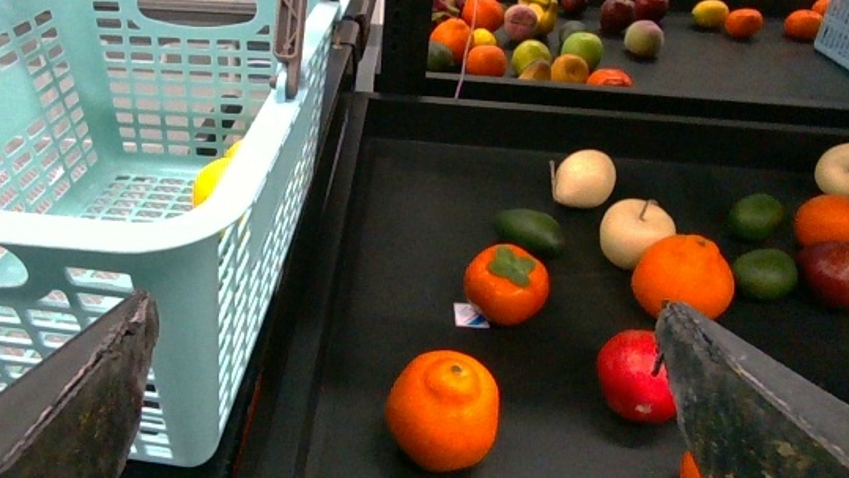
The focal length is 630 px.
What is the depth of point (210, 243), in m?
0.22
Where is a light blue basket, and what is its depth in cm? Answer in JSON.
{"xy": [33, 123], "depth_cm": 50.4}
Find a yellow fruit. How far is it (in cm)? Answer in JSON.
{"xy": [709, 13], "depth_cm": 154.6}
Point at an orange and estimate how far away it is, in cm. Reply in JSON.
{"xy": [443, 398], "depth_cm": 48.4}
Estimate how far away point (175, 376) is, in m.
0.28
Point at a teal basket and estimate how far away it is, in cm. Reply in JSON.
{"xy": [835, 37], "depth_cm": 138.9}
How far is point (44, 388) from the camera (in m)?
0.07
